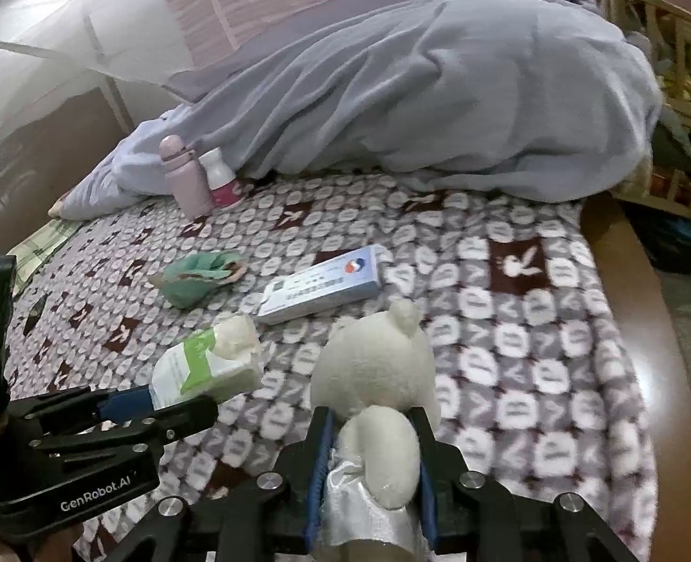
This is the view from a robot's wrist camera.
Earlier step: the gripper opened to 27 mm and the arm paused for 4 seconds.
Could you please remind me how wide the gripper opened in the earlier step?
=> 27 mm
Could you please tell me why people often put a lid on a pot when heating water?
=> A lid traps heat and steam, so the water boils faster and uses less energy.
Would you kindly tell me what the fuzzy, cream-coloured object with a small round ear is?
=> A plush toy
What depth would a depth sensor at the camera report for the cream plush bear @ [376, 383]?
=> Approximately 11.0cm.
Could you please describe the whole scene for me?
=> A bed or similar surface is covered with a patterned fleece blanket, with a large bundled grey-blue cover along the back. Several small items lie on the blanket, including bottles, a box, a green cloth-like item and a soft packet. Black gripper jaws are visible in the foreground around a pale plush toy, and another gripper is at the left.
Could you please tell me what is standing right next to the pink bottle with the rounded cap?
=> A smaller white and pink bottle
